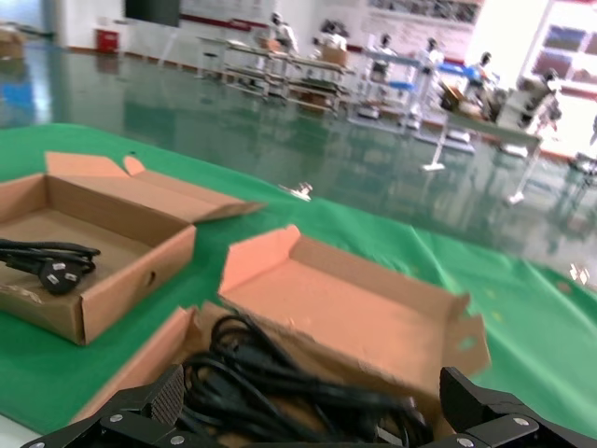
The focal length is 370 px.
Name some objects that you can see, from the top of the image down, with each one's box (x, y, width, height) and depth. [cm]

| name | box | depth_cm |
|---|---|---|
| red box | [96, 29, 23, 24] | 611.2 |
| open cardboard box | [259, 38, 22, 14] | 488.0 |
| open cardboard box | [321, 46, 28, 21] | 460.6 |
| open cardboard box | [0, 153, 261, 191] | 47.8 |
| open cardboard box | [76, 227, 414, 208] | 41.4 |
| black power cable | [0, 239, 101, 57] | 36.9 |
| black power cable | [181, 315, 252, 132] | 29.6 |

